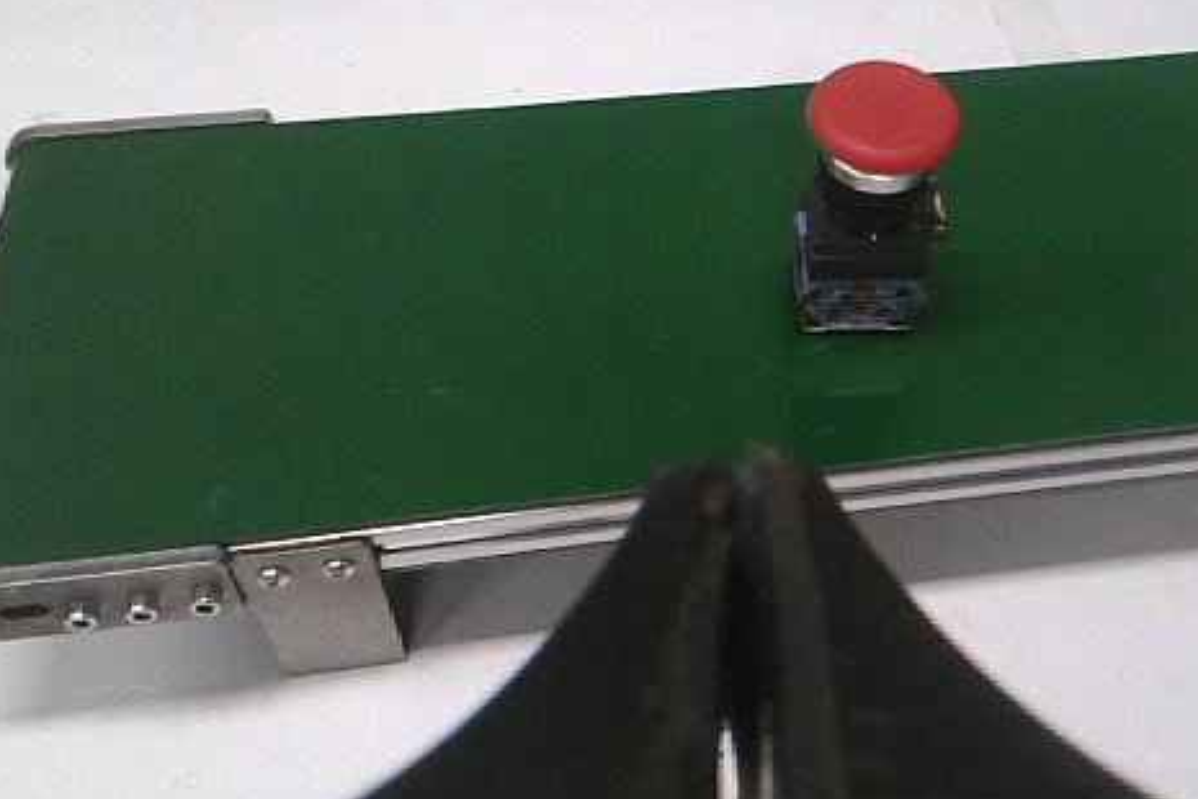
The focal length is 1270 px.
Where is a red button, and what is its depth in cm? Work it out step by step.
Location: (877, 114)
Endpoints: (807, 118), (959, 118)
Size in the image = 959 − 807 = 152 px
True size ≈ 3.9 cm
Depth = focal length × true size / size in the image = 1270 × 3.9 / 152 = 32.6 cm
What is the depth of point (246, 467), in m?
0.323
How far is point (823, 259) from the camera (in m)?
0.336
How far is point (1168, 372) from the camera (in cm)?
35.6
